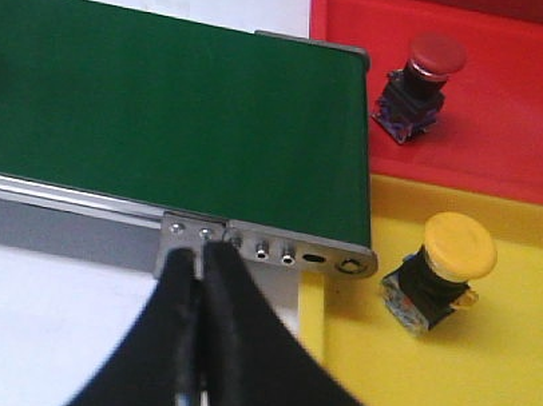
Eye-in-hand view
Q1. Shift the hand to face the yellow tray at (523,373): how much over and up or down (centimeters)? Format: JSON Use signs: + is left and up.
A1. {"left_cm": -18.1, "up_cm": -19.7}

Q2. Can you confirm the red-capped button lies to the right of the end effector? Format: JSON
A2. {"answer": true}

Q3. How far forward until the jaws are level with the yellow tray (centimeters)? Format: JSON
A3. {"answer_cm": 20.6}

